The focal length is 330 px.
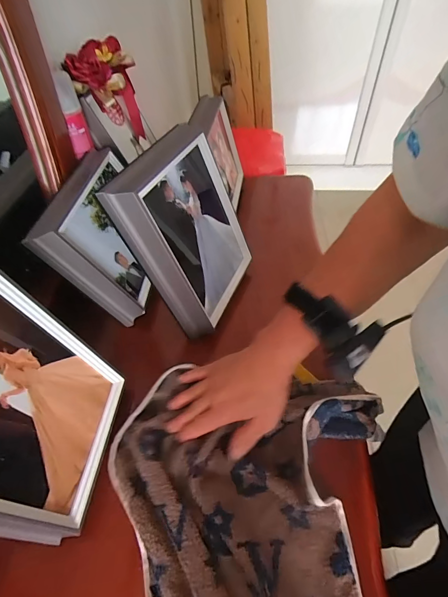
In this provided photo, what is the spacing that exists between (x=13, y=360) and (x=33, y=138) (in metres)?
0.32

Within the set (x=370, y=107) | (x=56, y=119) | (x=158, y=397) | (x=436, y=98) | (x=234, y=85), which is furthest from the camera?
(x=370, y=107)

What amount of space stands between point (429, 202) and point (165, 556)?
1.220ft

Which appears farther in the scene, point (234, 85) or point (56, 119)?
point (234, 85)

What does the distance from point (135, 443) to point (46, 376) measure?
121mm

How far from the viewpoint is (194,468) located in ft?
1.13

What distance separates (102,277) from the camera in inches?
16.75

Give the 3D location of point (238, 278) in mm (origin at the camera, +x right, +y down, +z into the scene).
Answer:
(23, -31, 510)

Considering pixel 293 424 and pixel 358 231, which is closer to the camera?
pixel 358 231

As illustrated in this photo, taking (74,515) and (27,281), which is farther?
(27,281)

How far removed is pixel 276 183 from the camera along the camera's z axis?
758mm

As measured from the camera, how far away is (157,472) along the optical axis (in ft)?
1.11

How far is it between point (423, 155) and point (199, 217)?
0.26 metres

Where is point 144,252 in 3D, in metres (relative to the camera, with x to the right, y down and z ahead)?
(-0.091, -0.053, 0.377)

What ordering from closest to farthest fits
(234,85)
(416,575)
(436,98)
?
(436,98) → (416,575) → (234,85)

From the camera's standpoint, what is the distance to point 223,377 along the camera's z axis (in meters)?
0.35

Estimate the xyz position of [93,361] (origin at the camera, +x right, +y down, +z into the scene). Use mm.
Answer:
(-146, 71, 366)

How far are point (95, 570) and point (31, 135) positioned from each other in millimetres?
604

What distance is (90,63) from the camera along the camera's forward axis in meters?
0.50

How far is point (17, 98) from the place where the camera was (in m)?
0.41

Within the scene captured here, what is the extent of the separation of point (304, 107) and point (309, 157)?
0.62 meters

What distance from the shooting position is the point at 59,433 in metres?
0.32

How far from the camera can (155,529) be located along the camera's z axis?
0.31 meters
